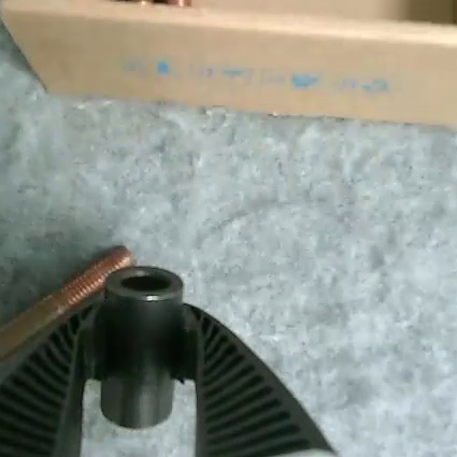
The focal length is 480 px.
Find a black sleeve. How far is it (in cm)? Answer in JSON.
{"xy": [141, 339], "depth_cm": 11.4}
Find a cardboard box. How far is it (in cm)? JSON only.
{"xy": [241, 60], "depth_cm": 14.5}
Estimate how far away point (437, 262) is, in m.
0.16
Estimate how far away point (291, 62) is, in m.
0.14
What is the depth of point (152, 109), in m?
0.18
